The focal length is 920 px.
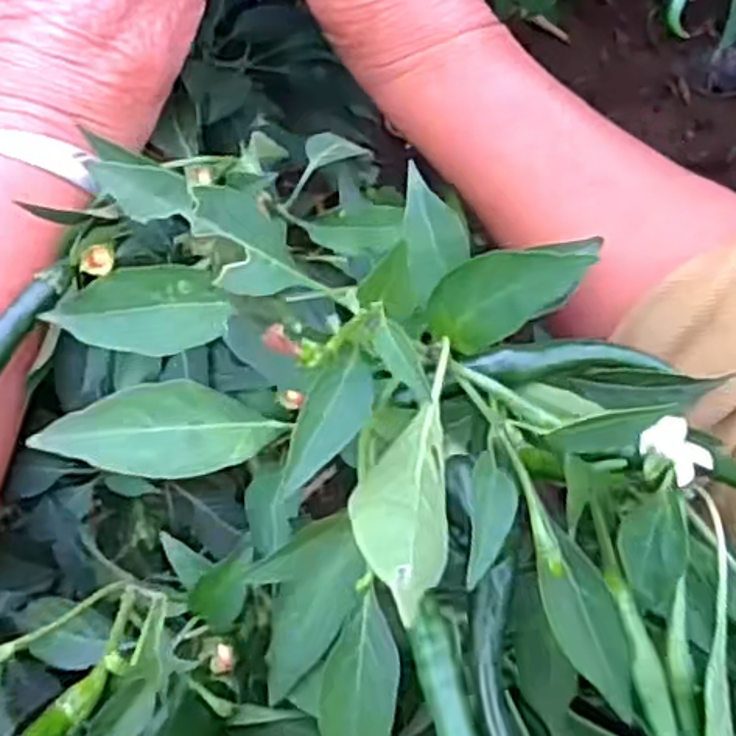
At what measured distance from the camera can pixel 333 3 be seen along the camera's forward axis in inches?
11.60

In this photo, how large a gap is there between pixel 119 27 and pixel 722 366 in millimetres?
190

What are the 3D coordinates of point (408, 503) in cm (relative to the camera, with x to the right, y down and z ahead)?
(0.7, 2.1, 15.5)

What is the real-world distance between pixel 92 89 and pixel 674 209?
17.4 centimetres

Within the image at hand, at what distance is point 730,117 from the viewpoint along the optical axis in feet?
2.834

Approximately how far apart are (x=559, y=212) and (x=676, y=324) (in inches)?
1.97

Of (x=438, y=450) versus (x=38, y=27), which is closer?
(x=438, y=450)

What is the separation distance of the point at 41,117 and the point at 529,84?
0.485ft

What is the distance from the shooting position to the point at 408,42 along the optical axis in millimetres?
290

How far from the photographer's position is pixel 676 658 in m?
0.189

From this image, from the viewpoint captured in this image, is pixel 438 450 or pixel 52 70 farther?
pixel 52 70

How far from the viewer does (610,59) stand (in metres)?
0.894

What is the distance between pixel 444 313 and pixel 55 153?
119 mm

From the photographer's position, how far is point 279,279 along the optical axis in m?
0.162

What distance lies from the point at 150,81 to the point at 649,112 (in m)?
0.732

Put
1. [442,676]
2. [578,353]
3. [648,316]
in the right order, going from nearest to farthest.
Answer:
[442,676]
[578,353]
[648,316]

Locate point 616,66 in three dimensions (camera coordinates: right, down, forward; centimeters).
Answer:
(24.8, -30.2, 89.2)

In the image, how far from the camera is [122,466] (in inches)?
6.91

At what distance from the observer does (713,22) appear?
0.865 m

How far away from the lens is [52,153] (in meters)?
0.243

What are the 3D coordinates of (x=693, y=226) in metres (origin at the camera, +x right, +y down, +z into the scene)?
(0.097, -0.043, 0.274)

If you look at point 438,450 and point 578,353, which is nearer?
point 438,450

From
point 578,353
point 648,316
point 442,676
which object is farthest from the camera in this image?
point 648,316
